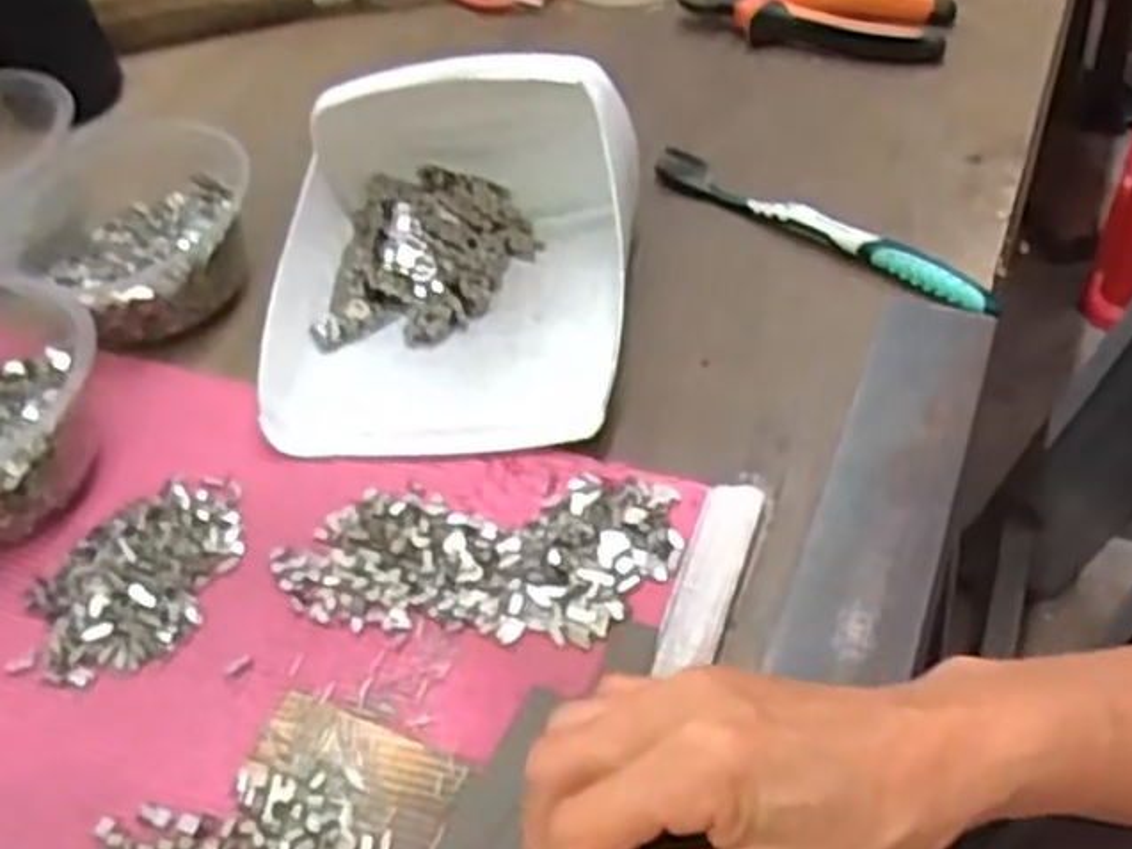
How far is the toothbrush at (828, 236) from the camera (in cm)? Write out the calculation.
Edge pixels: (657, 162), (997, 305)
Real span across the line of sight ~ 17.1 cm
Apparent span = sqrt((997 - 657)**2 + (305 - 162)**2) = 369 px
Focal length ~ 1270 px
Depth = focal length * real span / apparent span = 1270 * 17.1 / 369 = 58.9 cm
